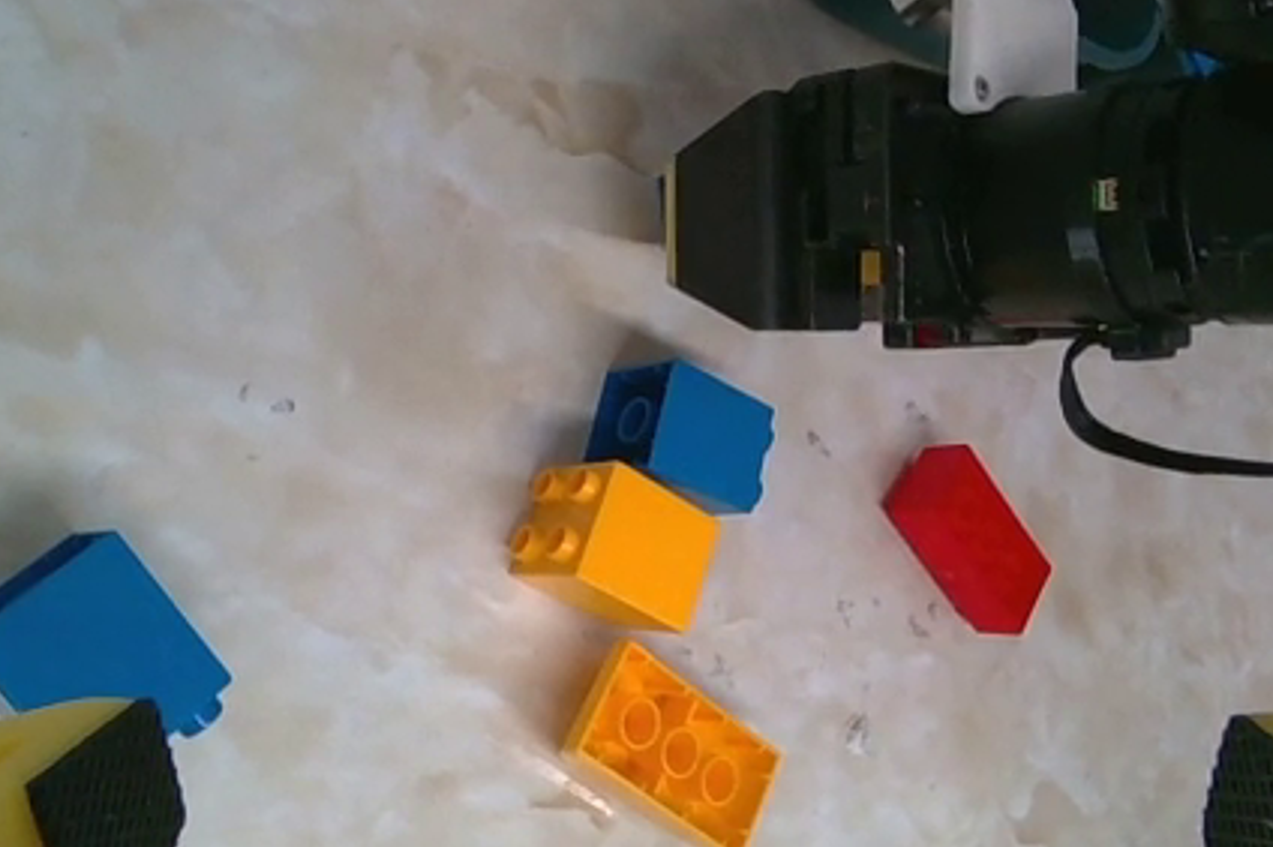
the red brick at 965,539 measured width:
38 millimeters
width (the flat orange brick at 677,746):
32 millimeters
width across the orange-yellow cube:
50 millimeters
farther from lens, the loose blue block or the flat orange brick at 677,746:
the flat orange brick
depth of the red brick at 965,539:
400 millimeters
